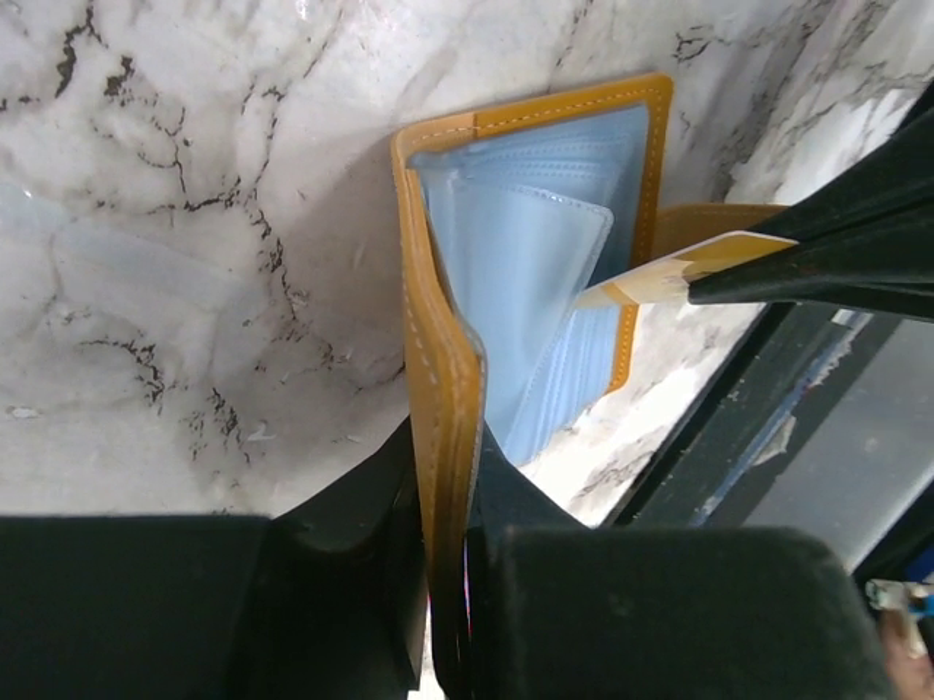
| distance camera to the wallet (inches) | 5.4 |
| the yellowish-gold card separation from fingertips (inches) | 2.8 |
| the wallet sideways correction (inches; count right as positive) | 0.8 |
